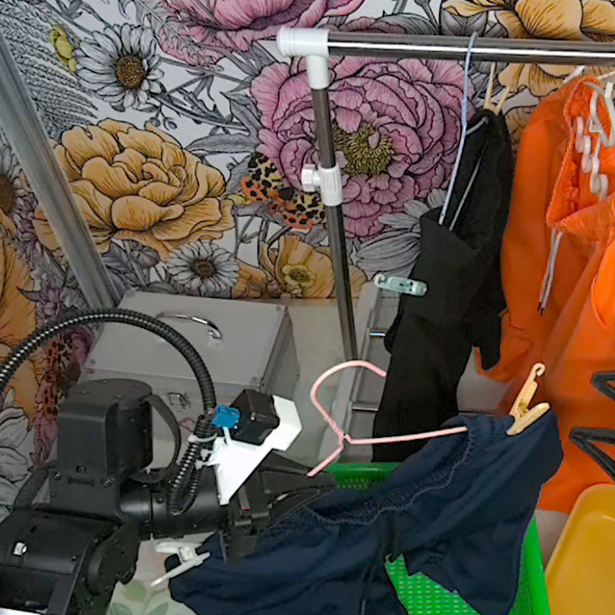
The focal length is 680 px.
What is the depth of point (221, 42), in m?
0.918
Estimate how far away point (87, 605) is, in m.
0.448
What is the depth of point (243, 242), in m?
1.171
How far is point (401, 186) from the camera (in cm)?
108.8
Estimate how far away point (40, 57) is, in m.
0.926
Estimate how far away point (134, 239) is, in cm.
116.6
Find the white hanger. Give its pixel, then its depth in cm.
(610, 83), 71.4 cm
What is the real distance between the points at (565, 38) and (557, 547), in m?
0.671
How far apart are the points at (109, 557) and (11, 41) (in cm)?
79.3
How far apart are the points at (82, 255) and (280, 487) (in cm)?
79.5
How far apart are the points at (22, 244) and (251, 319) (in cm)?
35.7
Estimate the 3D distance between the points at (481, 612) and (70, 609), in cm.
55.9
